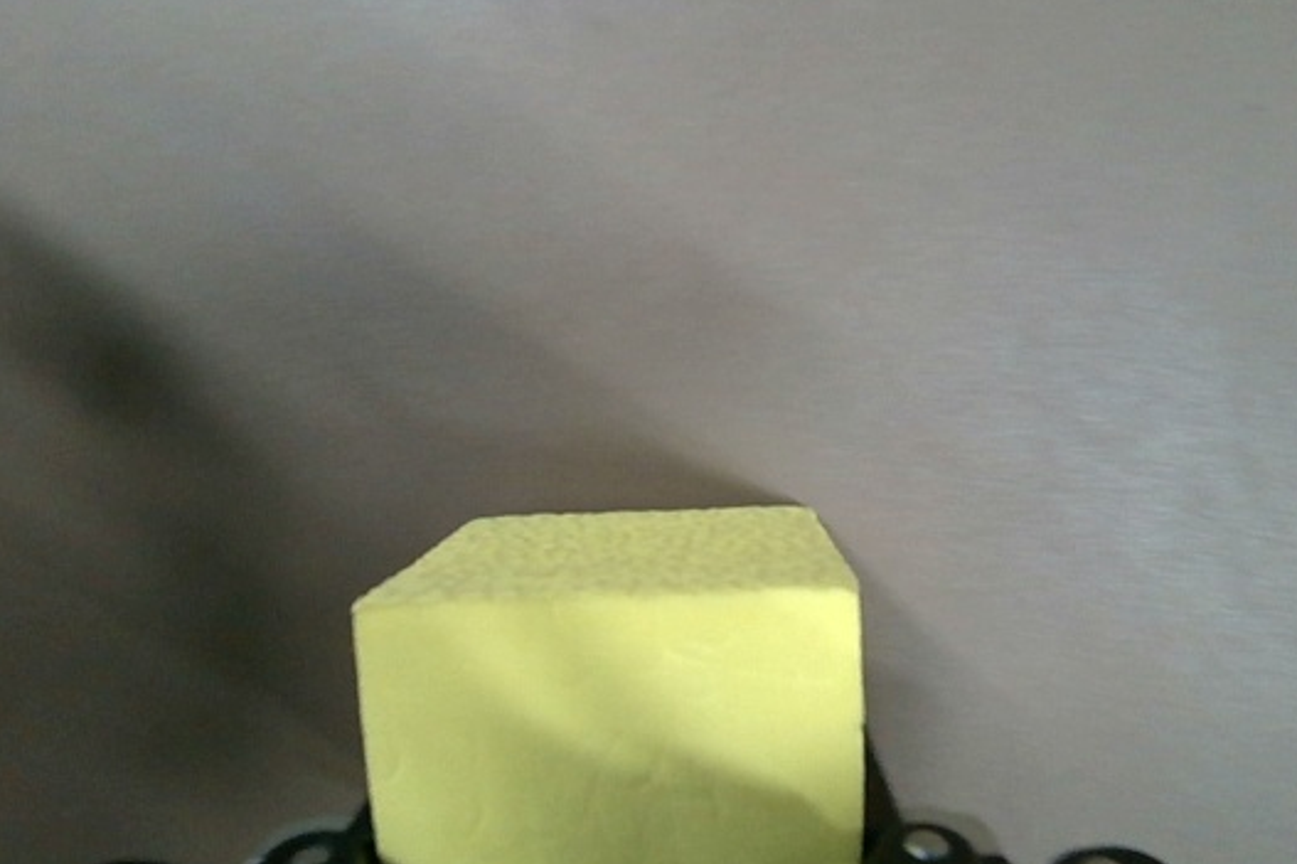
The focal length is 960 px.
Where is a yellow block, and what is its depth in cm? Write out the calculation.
Position in the image: (611, 700)
Edge pixels: (367, 762), (859, 745)
Apparent span = √((859 - 367)² + (762 - 745)²) = 492 px
Actual span ≈ 5.8 cm
Depth = focal length · actual span / apparent span = 960 · 5.8 / 492 = 11.3 cm
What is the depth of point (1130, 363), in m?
0.163
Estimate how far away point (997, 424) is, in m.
0.165
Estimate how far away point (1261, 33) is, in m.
0.160
